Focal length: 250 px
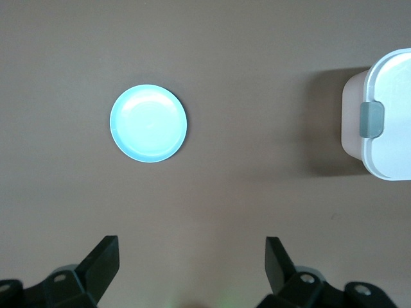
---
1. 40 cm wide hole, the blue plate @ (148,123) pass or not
yep
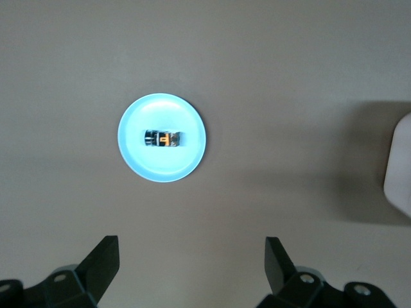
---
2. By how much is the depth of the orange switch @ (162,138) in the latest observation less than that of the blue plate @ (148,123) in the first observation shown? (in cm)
11 cm
